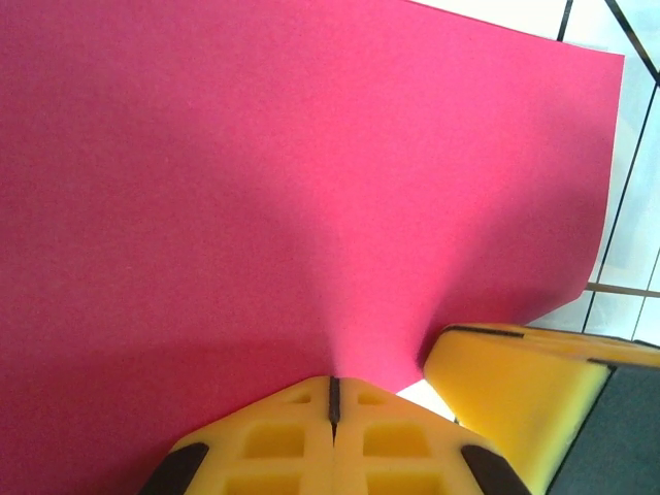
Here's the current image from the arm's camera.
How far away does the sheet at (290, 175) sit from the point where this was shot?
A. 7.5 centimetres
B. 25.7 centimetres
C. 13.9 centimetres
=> A
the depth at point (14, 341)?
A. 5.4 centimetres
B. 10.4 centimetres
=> A
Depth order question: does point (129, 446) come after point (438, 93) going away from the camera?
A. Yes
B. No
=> B
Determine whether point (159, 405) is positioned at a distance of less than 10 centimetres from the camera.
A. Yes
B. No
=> A
